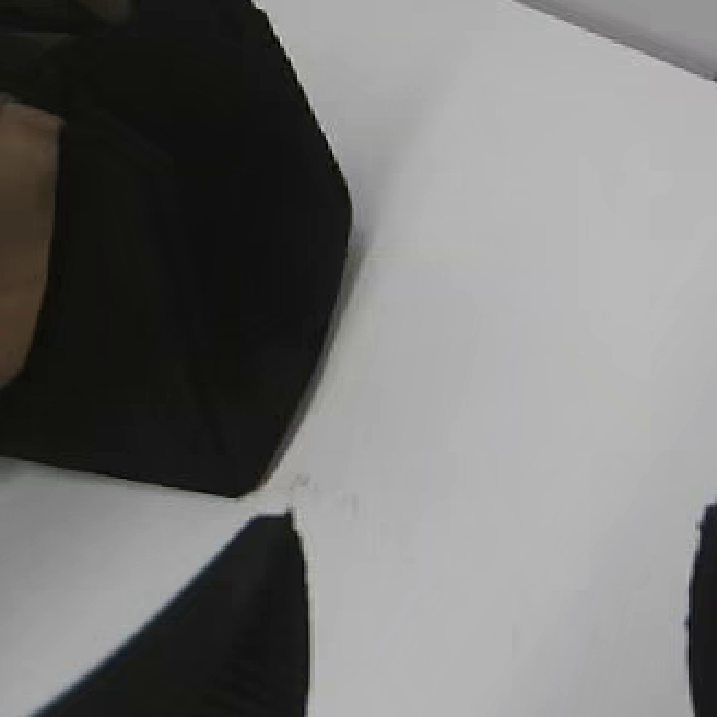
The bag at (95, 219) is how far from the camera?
36 cm
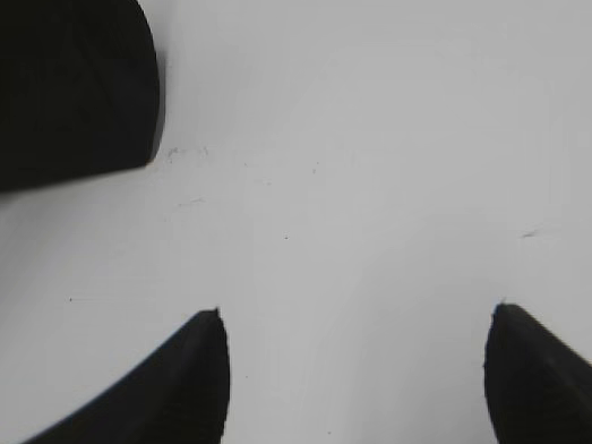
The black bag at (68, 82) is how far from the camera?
39 cm
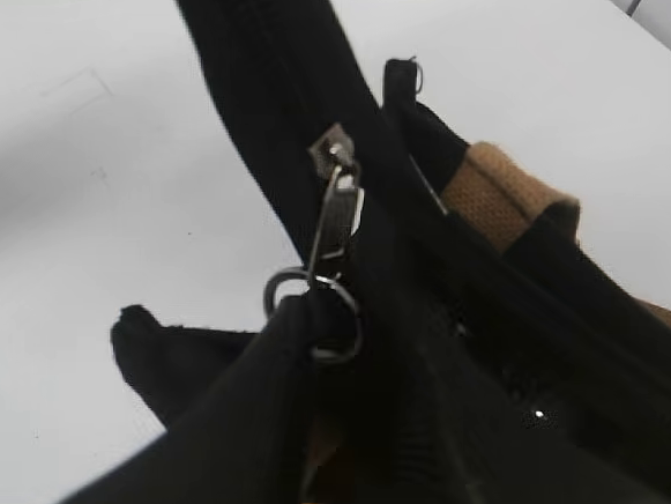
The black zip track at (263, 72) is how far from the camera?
9 cm
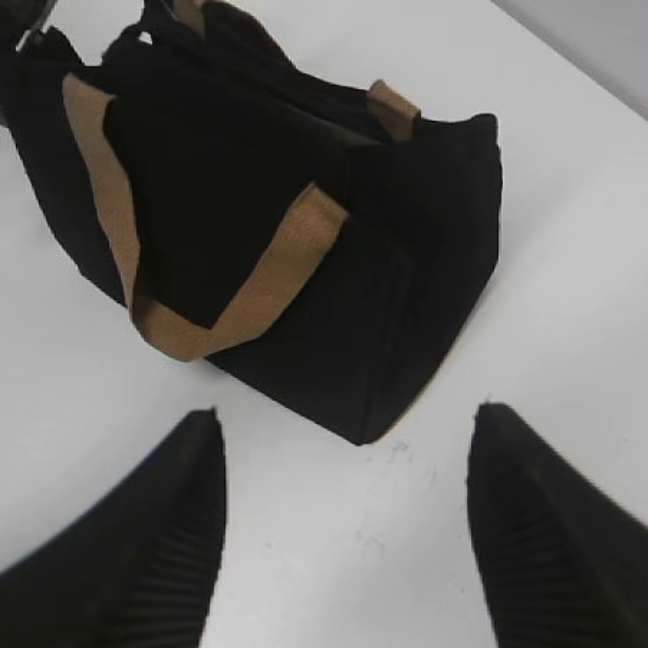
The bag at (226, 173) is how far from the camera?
33 cm
